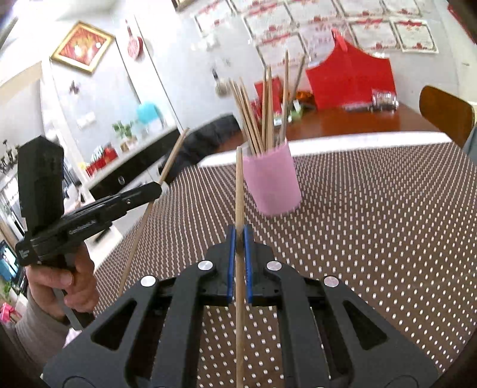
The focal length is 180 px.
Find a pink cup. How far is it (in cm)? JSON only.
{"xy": [269, 173], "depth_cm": 25.6}
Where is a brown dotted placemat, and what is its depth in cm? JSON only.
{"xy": [383, 220], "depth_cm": 19.0}
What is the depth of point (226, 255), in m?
0.090
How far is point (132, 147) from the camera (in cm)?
109.9
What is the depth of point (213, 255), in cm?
9.1
